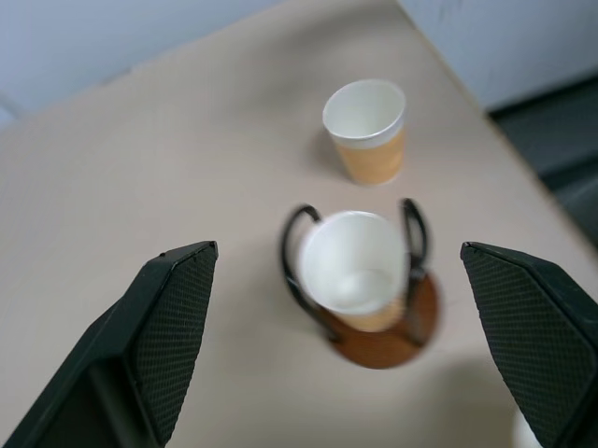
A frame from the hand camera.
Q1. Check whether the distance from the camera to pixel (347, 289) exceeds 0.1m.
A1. Yes

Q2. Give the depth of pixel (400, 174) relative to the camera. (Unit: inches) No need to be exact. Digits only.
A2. 15

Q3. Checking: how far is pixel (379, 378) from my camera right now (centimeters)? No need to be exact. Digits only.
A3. 29

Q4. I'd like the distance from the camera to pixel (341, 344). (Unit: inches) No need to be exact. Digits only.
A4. 12

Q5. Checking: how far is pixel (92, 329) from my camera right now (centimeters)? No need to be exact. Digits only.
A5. 6

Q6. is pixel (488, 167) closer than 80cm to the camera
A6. Yes

